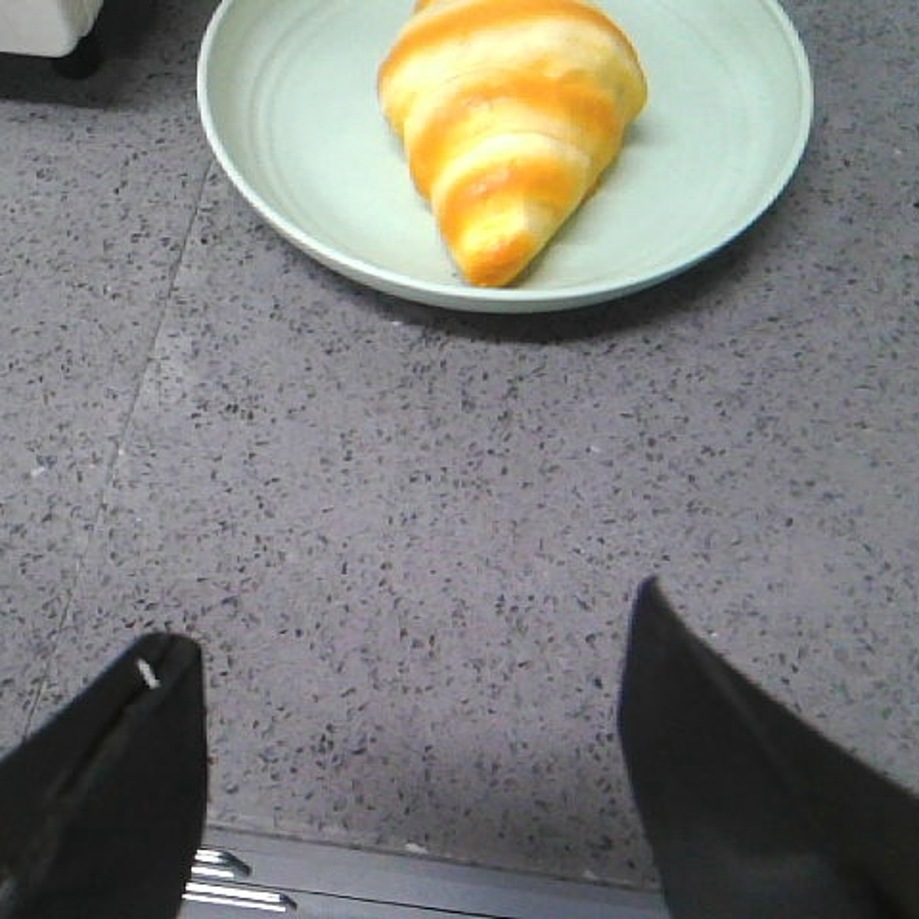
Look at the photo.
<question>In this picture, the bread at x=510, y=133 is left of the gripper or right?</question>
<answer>Aligning the TCP with the bread at x=510, y=133 requires a shift to the right.</answer>
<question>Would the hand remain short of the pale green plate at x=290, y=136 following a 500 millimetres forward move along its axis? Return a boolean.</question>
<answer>False</answer>
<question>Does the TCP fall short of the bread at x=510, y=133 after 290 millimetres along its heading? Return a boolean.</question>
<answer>False</answer>
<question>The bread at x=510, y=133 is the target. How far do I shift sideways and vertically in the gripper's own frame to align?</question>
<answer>The sideways and vertical offset from the gripper's axis to the bread at x=510, y=133 is 31 millimetres to the right and 57 millimetres up.</answer>
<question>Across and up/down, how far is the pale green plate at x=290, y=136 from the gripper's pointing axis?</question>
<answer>In gripper coordinates, pointing the fingers straight at the pale green plate at x=290, y=136 calls for a shift of 38 millimetres to the left and 54 millimetres up.</answer>
